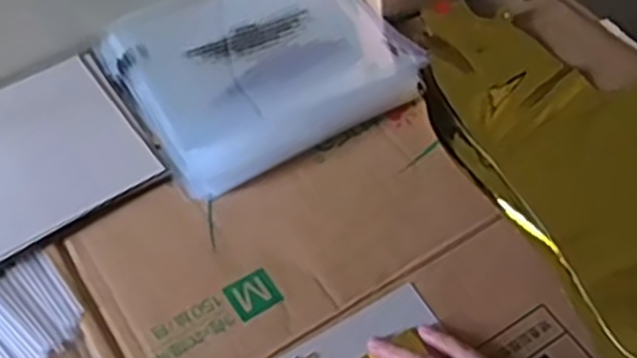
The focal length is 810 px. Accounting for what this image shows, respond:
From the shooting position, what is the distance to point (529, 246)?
60.4 cm

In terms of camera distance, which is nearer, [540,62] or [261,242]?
[261,242]

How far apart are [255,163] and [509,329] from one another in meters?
0.242

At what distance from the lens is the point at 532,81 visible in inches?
27.96

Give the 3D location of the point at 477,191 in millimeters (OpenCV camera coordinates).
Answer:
(126, 10, 637)

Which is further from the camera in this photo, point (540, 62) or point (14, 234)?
point (540, 62)

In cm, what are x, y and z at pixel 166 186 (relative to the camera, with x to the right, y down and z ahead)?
(-12.0, 0.6, 66.5)

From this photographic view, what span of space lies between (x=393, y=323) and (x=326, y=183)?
140 mm

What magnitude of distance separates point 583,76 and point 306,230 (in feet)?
0.959

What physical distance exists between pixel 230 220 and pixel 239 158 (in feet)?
0.181

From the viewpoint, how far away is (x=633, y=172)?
630 mm

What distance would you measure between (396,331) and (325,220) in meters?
0.113

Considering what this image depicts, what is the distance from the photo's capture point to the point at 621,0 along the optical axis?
125.6cm

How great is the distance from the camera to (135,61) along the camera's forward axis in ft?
2.396

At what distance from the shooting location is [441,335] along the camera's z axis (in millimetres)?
553

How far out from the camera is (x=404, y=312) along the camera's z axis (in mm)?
571

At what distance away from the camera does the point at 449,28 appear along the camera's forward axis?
2.438ft

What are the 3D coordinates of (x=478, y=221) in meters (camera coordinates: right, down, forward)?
(0.124, 0.033, 0.619)

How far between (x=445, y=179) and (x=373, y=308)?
134mm

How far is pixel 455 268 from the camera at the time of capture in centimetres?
59.9

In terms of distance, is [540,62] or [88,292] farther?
[540,62]
